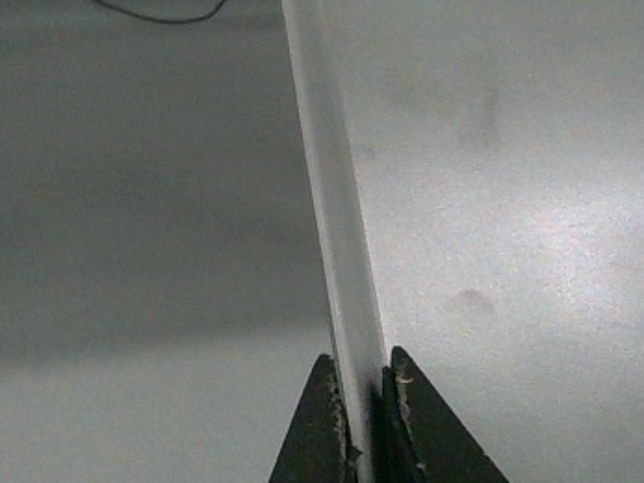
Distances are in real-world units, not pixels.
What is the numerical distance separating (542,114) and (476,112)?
1.1 centimetres

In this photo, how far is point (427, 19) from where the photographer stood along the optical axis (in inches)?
5.09

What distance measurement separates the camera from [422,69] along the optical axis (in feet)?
0.404

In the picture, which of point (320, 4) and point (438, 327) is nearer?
point (438, 327)

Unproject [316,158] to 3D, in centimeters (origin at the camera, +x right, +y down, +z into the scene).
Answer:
(-0.1, -1.2, 11.2)

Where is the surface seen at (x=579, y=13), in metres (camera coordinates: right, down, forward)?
(0.045, -0.040, 0.132)

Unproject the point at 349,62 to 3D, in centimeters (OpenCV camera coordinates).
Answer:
(0.5, -3.0, 12.5)

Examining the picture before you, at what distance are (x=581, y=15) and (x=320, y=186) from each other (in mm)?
60

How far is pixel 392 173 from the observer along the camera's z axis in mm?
114

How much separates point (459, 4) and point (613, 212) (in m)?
0.044

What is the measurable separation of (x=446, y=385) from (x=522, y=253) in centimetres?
2.6

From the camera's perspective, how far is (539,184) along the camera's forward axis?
119mm

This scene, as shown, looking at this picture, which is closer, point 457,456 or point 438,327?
point 457,456

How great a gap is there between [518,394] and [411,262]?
0.93 inches

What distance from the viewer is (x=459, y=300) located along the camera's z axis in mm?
110

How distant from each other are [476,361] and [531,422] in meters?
0.011

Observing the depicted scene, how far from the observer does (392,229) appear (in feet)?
0.365

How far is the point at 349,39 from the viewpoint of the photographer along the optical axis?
127 mm

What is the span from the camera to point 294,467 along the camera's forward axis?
76 mm

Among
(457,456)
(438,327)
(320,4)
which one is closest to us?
(457,456)

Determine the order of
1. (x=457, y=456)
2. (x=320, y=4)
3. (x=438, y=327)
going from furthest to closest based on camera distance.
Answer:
(x=320, y=4) > (x=438, y=327) > (x=457, y=456)

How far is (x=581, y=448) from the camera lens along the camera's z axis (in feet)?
0.347

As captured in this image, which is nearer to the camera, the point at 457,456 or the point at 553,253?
the point at 457,456
